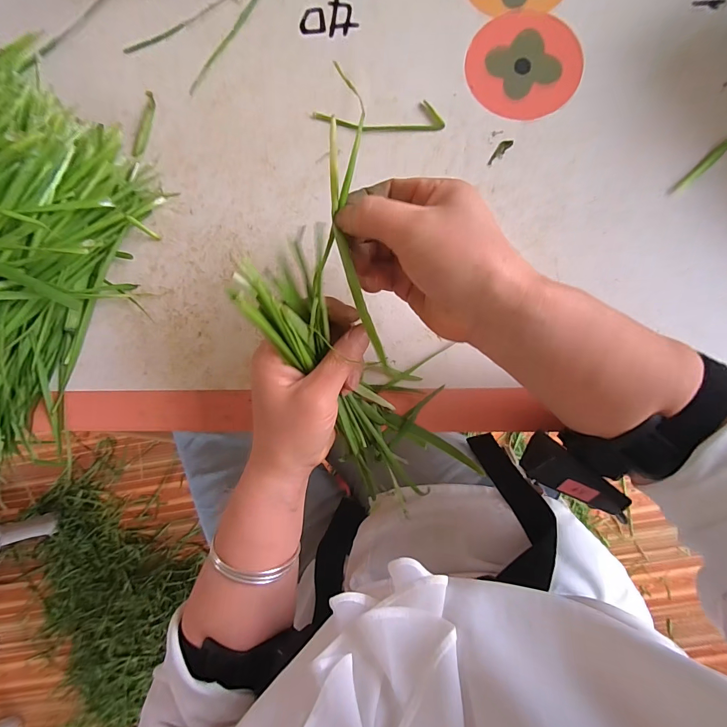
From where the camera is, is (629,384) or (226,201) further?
(226,201)

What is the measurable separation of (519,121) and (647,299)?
0.178 metres

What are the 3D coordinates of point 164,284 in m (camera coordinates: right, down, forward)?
(-0.173, -0.067, 0.333)

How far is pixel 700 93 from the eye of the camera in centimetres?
32.2

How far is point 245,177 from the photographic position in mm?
342

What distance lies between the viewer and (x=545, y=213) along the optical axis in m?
0.314

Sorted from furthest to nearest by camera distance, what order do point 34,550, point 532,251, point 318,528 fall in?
point 34,550, point 318,528, point 532,251

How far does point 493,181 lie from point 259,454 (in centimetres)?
28.3

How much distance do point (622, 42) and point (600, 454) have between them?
0.343 metres

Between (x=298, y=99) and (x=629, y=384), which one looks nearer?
(x=629, y=384)

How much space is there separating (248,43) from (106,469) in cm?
108.5

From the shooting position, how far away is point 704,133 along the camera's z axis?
313 mm

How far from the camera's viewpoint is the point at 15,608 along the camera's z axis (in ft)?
3.404

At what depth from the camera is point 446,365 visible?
30.1cm

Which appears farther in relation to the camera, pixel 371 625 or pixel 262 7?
pixel 262 7

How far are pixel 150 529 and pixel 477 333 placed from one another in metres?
1.150

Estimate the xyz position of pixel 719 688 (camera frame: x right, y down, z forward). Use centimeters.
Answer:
(13.0, 11.9, 13.5)

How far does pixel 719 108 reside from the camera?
316mm

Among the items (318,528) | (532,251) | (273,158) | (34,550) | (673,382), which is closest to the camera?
(673,382)

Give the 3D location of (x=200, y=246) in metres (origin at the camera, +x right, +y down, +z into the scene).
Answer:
(-0.141, -0.100, 0.335)

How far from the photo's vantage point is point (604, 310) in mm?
203

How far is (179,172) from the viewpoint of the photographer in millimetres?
346

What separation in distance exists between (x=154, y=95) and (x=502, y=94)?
30.9cm
